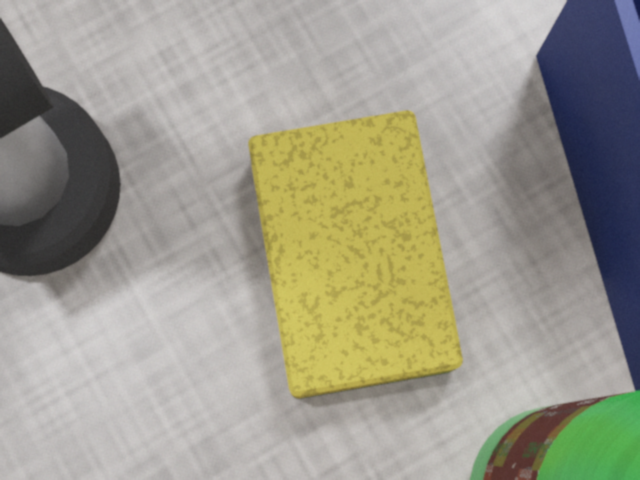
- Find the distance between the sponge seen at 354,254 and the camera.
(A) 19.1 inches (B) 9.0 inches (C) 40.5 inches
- (A) 19.1 inches
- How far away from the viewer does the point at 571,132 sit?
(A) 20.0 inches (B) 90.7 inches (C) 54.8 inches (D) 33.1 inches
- (A) 20.0 inches
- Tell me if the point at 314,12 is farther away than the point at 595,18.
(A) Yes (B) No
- (A) Yes
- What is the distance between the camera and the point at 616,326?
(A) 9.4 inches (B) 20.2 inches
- (B) 20.2 inches
